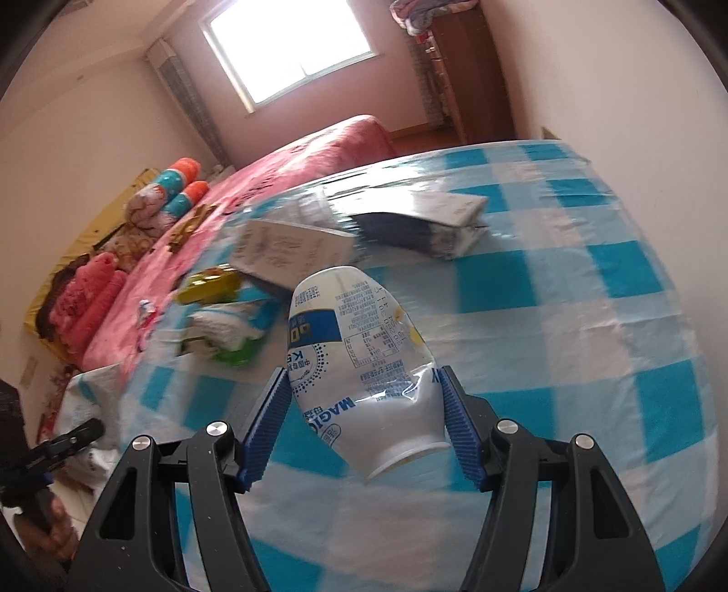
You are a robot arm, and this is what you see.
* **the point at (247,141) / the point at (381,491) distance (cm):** 329.8
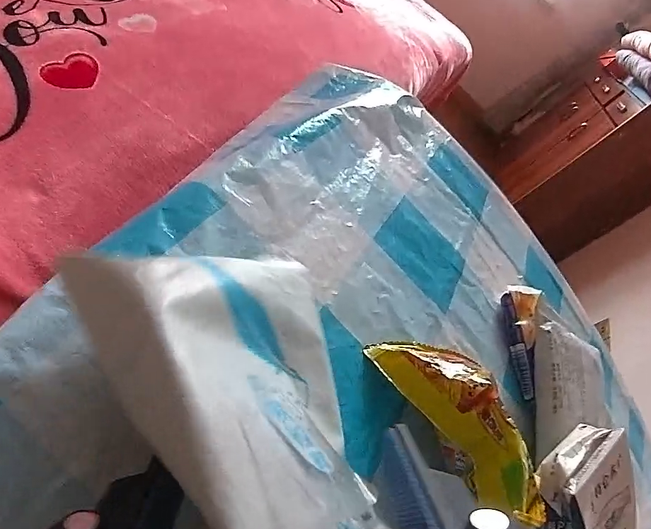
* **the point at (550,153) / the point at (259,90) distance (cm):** 155.4
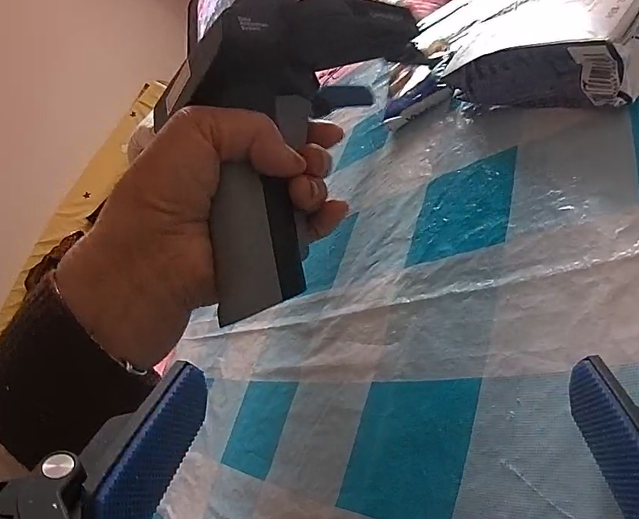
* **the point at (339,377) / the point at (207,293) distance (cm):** 7.3
